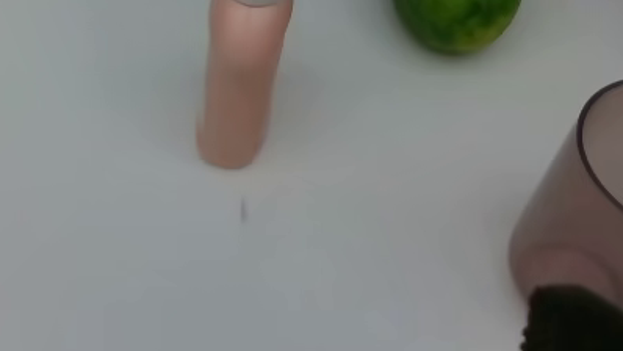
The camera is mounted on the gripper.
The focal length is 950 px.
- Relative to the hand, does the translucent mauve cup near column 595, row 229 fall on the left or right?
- Right
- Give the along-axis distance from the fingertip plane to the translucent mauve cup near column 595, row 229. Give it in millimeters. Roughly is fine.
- 184 millimeters
